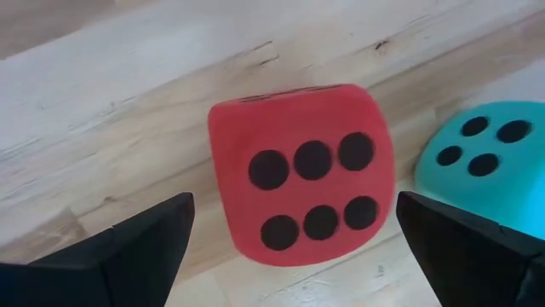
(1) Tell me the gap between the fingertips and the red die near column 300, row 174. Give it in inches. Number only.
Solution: 0.5
